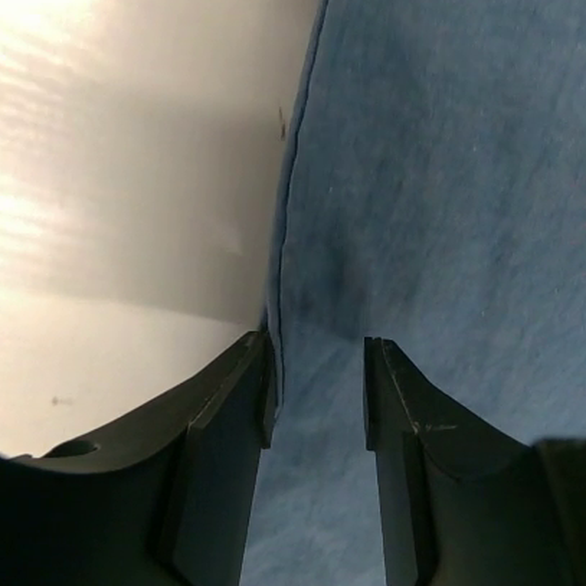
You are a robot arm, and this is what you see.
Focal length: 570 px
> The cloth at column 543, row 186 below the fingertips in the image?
no
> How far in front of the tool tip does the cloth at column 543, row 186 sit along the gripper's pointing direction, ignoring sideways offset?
3.3 cm
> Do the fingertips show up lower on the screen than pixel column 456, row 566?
no
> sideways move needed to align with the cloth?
5.9 cm to the right
